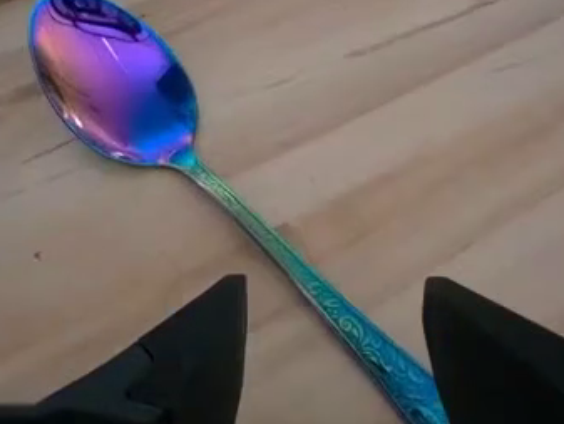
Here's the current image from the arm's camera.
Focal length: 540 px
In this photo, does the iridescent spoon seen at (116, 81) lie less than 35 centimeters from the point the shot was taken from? yes
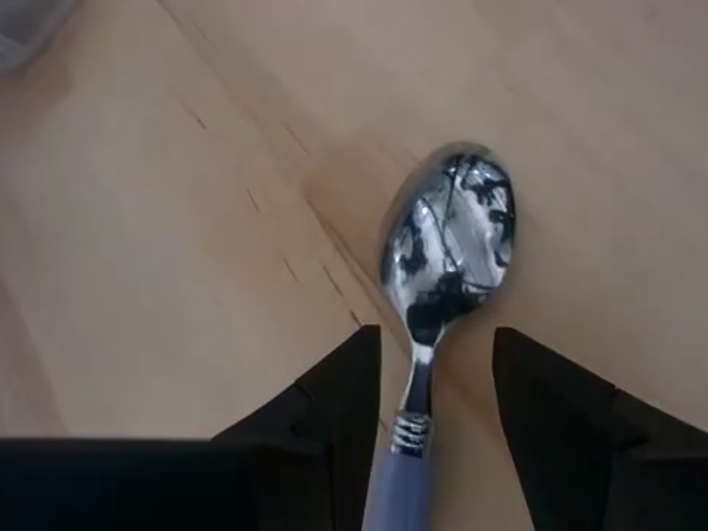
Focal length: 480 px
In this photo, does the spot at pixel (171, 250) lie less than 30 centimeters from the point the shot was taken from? yes
